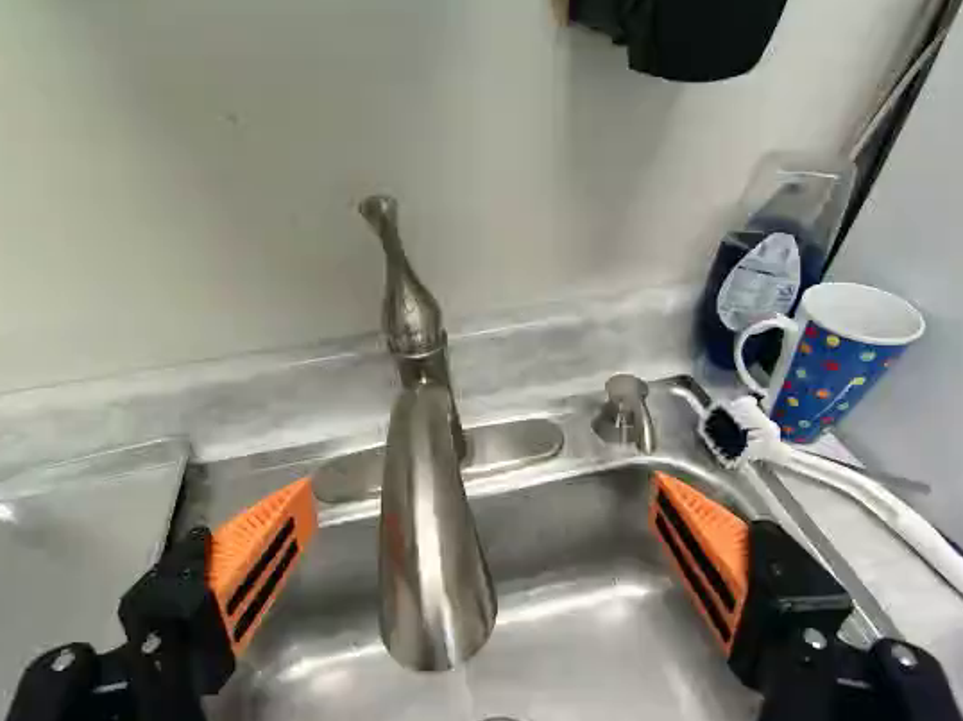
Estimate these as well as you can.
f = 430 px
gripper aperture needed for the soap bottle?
3.6 inches

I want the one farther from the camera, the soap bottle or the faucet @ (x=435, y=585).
The soap bottle

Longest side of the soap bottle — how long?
8.2 inches

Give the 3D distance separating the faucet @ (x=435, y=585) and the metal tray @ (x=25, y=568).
17.9 inches

